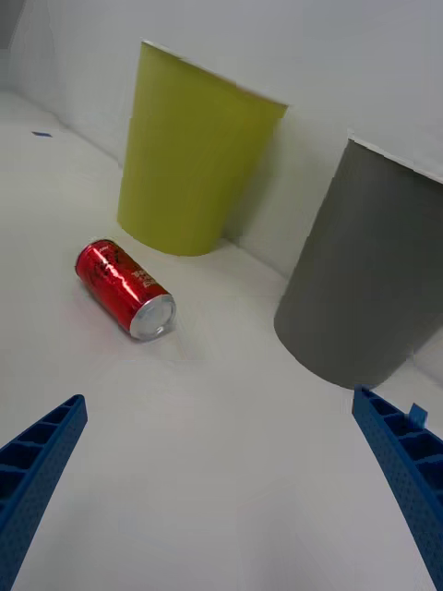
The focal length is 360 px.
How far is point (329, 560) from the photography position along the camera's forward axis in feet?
0.792

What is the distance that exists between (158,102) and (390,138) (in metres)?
0.293

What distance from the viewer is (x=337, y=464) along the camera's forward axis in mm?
310

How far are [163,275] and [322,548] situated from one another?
32.5 cm

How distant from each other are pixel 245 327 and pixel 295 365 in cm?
7.3

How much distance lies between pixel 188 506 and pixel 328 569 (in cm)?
10.1

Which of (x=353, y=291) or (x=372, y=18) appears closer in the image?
(x=353, y=291)

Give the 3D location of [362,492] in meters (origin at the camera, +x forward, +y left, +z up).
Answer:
(0.297, -0.118, -0.162)

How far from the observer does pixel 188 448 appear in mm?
272

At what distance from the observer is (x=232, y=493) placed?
0.836 ft

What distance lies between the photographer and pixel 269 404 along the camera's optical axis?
34.1 centimetres

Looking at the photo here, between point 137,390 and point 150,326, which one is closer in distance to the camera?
point 137,390

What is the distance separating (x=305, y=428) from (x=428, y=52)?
44.3 cm

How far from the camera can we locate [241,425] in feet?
1.011

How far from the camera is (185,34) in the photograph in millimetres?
588

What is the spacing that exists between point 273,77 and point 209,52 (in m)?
0.128

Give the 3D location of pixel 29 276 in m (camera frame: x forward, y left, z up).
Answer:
(0.362, 0.191, 0.020)

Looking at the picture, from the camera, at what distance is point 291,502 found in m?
0.266

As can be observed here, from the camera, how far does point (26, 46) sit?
0.822 meters

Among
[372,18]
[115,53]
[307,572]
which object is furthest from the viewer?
[115,53]

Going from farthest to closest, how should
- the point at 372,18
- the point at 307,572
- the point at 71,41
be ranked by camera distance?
the point at 71,41
the point at 372,18
the point at 307,572

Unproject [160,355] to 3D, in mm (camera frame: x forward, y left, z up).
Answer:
(340, 56, -56)

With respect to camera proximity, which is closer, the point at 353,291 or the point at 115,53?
the point at 353,291
